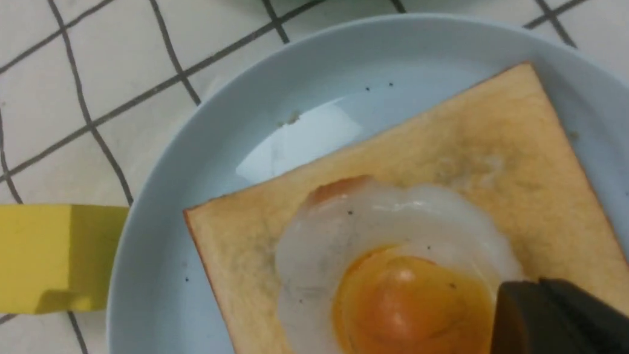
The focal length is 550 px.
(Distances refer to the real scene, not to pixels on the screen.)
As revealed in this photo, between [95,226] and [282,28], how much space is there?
3.85 inches

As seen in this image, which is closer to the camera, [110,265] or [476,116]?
[476,116]

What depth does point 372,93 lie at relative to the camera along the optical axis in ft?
0.632

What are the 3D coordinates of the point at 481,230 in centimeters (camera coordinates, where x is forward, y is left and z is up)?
(13.7, -4.2, -1.3)

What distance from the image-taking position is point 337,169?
17.5 cm

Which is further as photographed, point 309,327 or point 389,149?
point 389,149

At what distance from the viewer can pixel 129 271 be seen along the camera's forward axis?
0.193m

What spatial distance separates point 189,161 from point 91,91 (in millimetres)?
58

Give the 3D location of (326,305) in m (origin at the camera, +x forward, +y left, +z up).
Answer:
(0.143, -0.003, -0.034)

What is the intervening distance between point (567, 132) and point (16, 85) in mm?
216

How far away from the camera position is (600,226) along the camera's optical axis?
0.151 m

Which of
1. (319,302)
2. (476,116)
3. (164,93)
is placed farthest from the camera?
(164,93)

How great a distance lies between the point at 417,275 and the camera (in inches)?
5.19

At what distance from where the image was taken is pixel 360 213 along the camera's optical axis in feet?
0.469

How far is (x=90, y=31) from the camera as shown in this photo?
0.754ft

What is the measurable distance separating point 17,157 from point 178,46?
82 mm

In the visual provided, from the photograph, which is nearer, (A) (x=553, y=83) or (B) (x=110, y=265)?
(A) (x=553, y=83)

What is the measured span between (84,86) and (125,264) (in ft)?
0.263

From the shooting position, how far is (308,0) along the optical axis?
0.207m

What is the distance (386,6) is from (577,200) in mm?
94

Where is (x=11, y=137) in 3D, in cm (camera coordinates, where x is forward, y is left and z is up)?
(23.1, 12.6, 1.7)

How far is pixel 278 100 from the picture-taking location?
0.201 m

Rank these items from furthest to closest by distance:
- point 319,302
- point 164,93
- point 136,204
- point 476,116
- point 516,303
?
point 164,93 → point 136,204 → point 476,116 → point 319,302 → point 516,303
